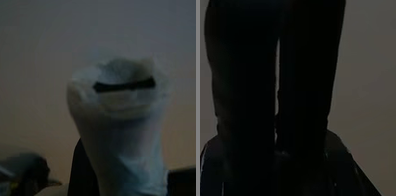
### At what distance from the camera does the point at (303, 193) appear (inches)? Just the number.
2.8

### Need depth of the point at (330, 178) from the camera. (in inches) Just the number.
3.0

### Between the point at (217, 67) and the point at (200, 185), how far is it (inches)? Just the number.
1.0

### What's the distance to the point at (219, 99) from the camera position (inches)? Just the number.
2.4

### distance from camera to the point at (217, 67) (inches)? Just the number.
2.3

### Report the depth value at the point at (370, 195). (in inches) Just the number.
2.9

